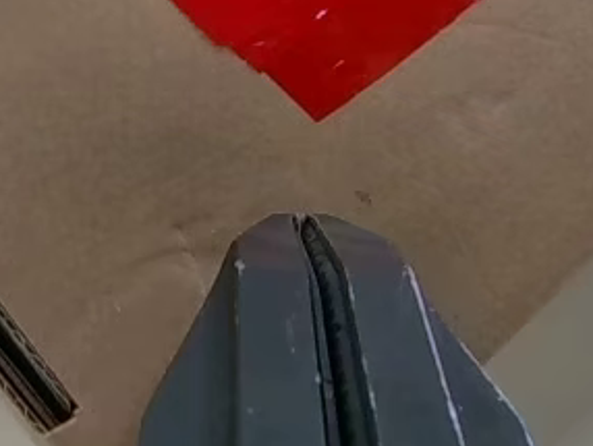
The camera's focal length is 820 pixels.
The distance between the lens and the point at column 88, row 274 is 10.2 centimeters.
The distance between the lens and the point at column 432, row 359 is 6.8 centimeters.
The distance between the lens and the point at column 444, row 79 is 12.5 centimeters.
